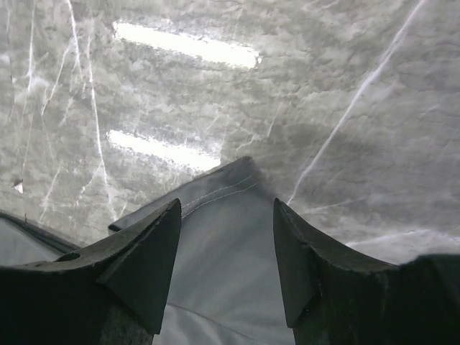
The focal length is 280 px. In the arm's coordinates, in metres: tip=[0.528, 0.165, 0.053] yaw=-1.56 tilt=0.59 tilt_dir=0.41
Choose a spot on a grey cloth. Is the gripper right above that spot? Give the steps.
Grey cloth: pixel (226, 301)
Spot straight below the gripper: (240, 183)
Offset right in the picture: about -0.012 m
Offset up in the picture: about -0.100 m
Picture right, in the arm's axes = (cos(yaw), sin(yaw)) = (cos(-1.56), sin(-1.56)) = (0.011, -1.000)
Picture up, in the arm's axes = (-sin(yaw), cos(yaw)) = (1.000, 0.011)
Move = offset right * picture right + offset up * picture up = -0.012 * (0.011, -1.000) + (-0.100) * (1.000, 0.011) = (-0.100, 0.011) m
Target = tip + move = (0.528, 0.165) + (-0.100, 0.011) = (0.428, 0.176) m
Distance to move = sqrt((-0.100)^2 + 0.011^2) = 0.101 m
Lined up (within 0.02 m)? 0.101 >= 0.02, so no
